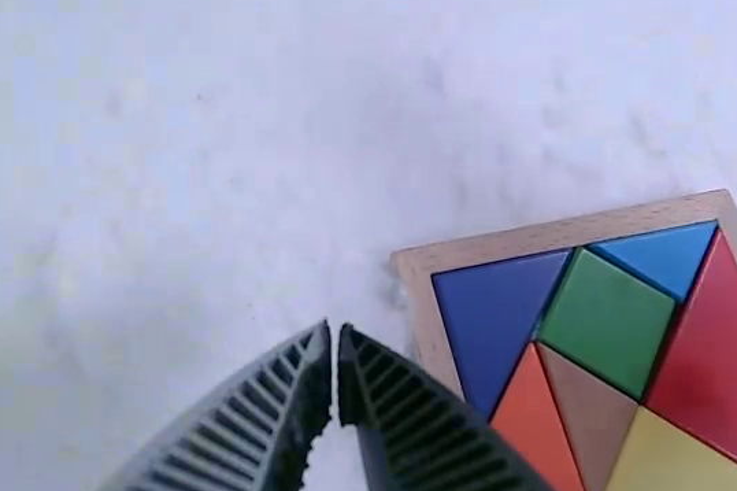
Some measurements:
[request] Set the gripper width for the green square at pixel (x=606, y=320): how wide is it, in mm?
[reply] It's about 33mm across.
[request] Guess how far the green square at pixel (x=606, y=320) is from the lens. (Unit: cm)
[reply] I'd estimate 18.7cm.
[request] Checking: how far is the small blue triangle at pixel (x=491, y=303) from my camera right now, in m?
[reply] It's 0.186m away.
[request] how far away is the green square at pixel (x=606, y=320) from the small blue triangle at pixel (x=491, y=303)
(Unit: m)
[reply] approx 0.035m
